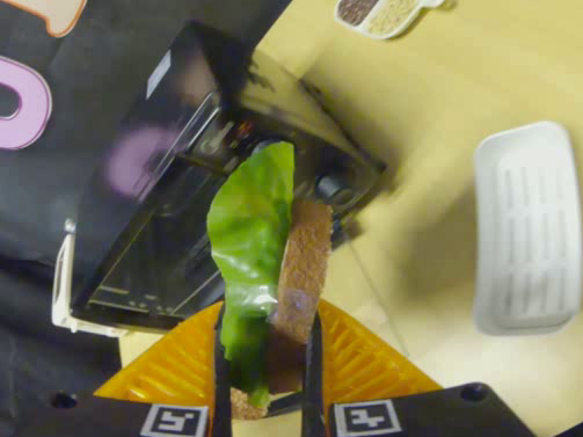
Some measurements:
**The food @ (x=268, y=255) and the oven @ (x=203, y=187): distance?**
0.159 m

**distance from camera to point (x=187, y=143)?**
0.238 m

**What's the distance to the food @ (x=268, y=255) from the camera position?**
0.126 m

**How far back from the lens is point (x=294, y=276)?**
0.122 m

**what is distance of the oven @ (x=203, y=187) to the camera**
0.270 m

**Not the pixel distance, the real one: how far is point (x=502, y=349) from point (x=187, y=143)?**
0.283 m

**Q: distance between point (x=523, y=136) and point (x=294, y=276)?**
0.232 m

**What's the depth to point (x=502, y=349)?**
0.235 m

